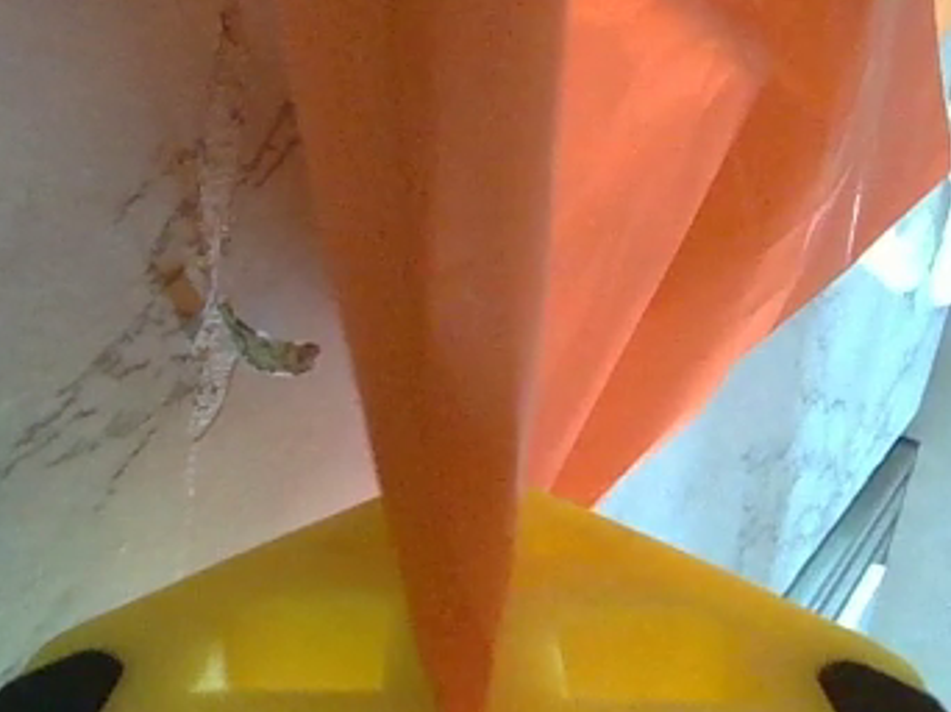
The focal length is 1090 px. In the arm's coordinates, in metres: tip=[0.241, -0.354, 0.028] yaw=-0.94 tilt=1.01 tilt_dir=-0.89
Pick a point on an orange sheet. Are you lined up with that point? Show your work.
Orange sheet: pixel (749, 90)
Where the gripper would land, going straight down: (306, 465)
Error right in the image ≈ 0.080 m
Error up in the image ≈ 0.015 m
Image right, in the arm's axes = (cos(yaw), sin(yaw)) = (cos(-0.94), sin(-0.94)) = (0.590, -0.808)
Image up, in the arm's axes = (-sin(yaw), cos(yaw)) = (0.808, 0.590)
Move = error right * image right + error up * image up = 0.080 * (0.590, -0.808) + 0.015 * (0.808, 0.590) = (0.059, -0.056) m
Goal = tip + move = (0.241, -0.354) + (0.059, -0.056) = (0.300, -0.410) m
Distance to move = sqrt(0.059^2 + (-0.056)^2) = 0.081 m
Lined up (within 0.02 m)? 0.081 >= 0.02, so no
